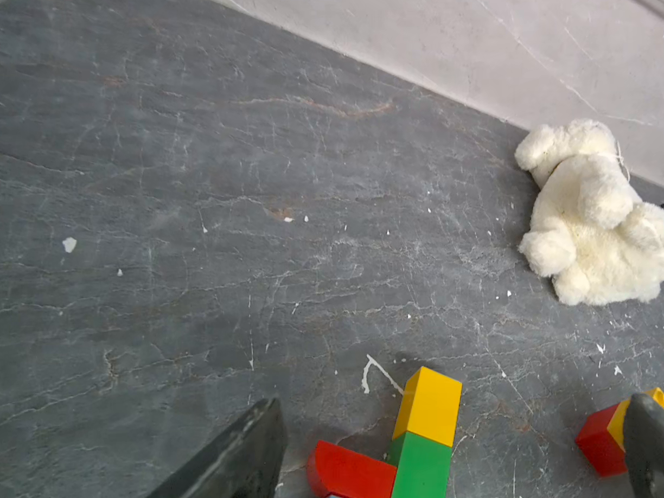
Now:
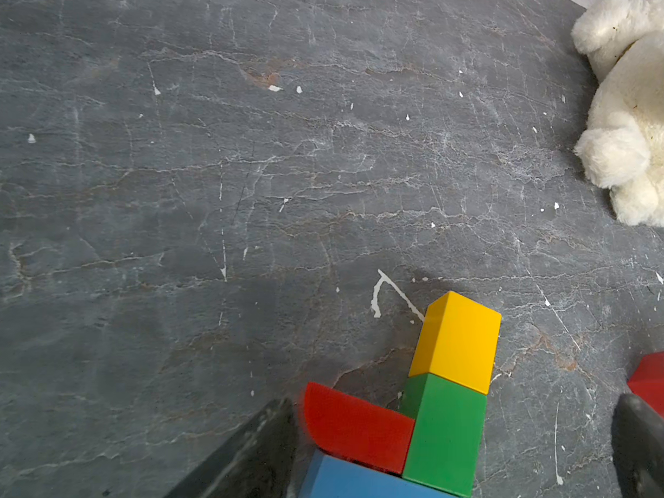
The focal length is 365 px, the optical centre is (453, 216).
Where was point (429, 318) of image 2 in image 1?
[407, 391]
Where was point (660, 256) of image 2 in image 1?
[599, 329]
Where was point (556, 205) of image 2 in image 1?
[508, 293]
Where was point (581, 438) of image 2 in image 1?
[536, 489]
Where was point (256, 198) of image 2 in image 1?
[275, 304]
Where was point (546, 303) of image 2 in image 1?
[503, 375]
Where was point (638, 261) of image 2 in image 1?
[580, 335]
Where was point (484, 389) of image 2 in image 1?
[449, 443]
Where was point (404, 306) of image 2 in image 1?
[387, 383]
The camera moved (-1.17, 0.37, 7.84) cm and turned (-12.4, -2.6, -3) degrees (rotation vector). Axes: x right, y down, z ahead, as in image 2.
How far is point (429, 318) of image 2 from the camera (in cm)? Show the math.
Same point in image 1: (407, 391)
Lens distortion: small, but non-square pixels can throw off triangulation
Estimated depth ≈ 19.6 cm
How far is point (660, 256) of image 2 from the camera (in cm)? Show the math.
Same point in image 1: (599, 329)
Lens distortion: small, but non-square pixels can throw off triangulation
Estimated depth ≈ 32.3 cm
